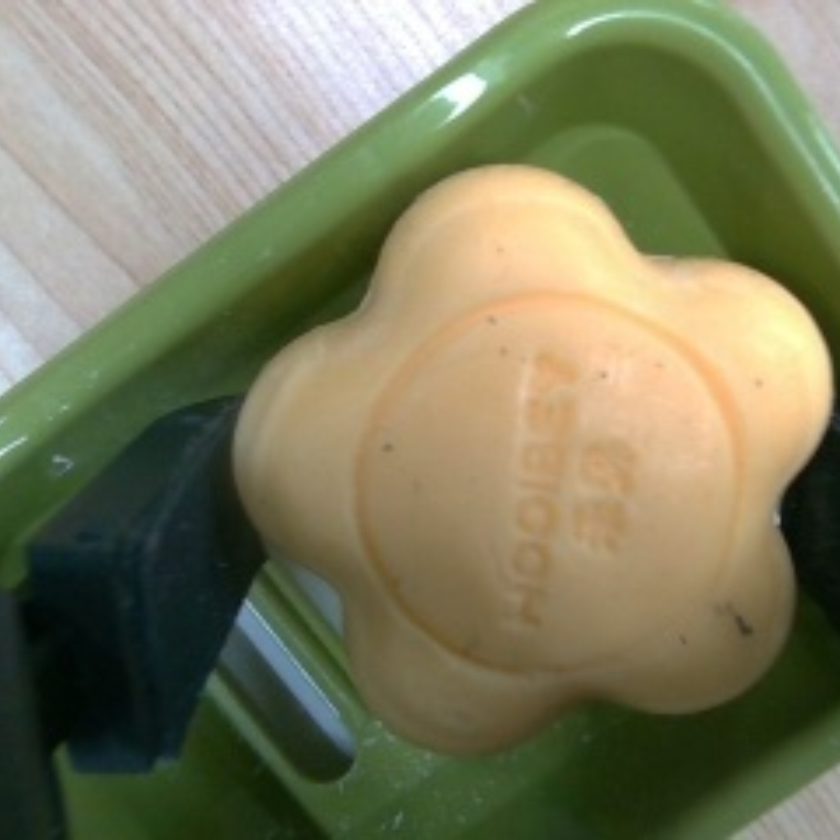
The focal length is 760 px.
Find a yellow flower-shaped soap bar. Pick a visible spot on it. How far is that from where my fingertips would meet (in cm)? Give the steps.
Where the fingertips would meet: at (538, 463), depth ≈ 11.2 cm
Yellow flower-shaped soap bar: at (526, 439), depth ≈ 6.3 cm
Ahead = object depth - fingertip depth = 6.3 - 11.2 = -4.9 cm
Right of the fingertips ≈ -0.5 cm
Down from the fingertips ≈ -0.5 cm
Distance = √(ahead² + right² + down²) = √((-4.9)² + (-0.5)² + (-0.5)²) = 5.0 cm
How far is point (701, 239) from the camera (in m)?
0.109
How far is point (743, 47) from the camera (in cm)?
8.7
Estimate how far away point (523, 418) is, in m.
0.063
